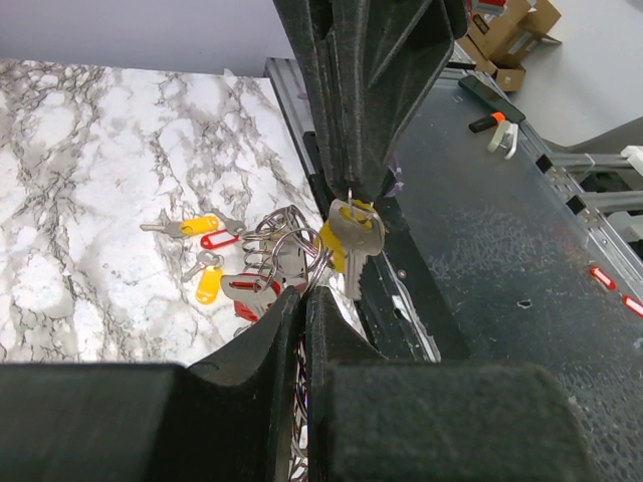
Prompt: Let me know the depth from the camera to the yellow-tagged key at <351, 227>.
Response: 15.3 cm

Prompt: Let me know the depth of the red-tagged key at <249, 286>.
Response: 18.1 cm

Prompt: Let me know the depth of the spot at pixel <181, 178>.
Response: 52.8 cm

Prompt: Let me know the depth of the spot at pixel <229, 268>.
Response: 46.9 cm

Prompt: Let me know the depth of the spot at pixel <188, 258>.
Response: 46.2 cm

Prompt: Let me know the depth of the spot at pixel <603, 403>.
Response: 51.2 cm

